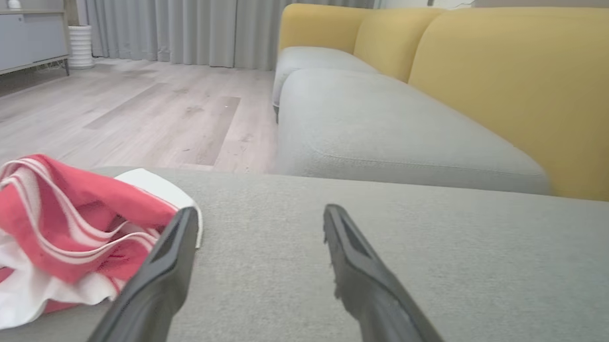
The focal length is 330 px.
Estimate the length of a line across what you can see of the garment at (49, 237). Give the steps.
Real size: about 11.5 cm
Opposite edges: (25, 157), (71, 306)
Apparent size = sqrt((71 - 25)^2 + (306 - 157)^2) = 156 px
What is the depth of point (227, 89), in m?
2.672
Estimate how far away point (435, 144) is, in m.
0.710
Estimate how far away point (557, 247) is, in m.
0.339
